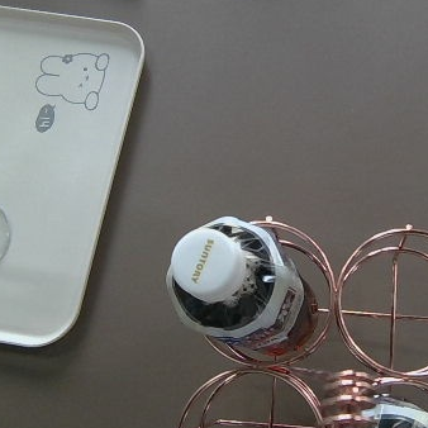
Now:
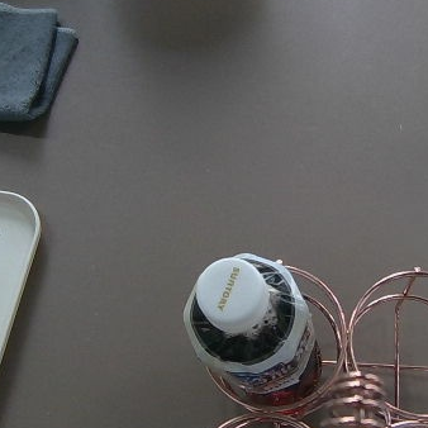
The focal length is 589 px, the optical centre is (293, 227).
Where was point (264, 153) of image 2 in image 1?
out of view
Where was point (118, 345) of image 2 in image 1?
[214, 148]
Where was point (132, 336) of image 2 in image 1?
[225, 141]
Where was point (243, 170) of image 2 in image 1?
[317, 7]
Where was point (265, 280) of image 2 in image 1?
moved
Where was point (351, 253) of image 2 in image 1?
[412, 77]
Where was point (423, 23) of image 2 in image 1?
out of view
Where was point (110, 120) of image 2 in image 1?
out of view
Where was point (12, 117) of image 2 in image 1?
out of view
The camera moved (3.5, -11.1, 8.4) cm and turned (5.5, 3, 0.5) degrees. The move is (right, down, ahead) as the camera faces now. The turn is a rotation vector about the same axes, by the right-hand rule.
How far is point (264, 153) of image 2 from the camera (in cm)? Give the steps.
Match in image 1: out of view, so can't triangulate
Estimated depth ≈ 52.4 cm
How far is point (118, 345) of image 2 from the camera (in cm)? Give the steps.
Match in image 1: (214, 148)
Lens distortion: small
With the camera's turn undone = (214, 148) rotated by (-5.5, -3, -0.5) degrees = (183, 205)
Parallax in y = 205 - 345 = -140 px
Pixels from centre = 205 - 227 = -22 px
Depth = (focal length × move down - pixels from centre × move ahead) / parallax = (589 × (-11.1) - (-22) × 8.4) / (-140) = (-6537.9 - (-184.8)) / (-140) = -6353.1 / (-140) = 45.4 cm
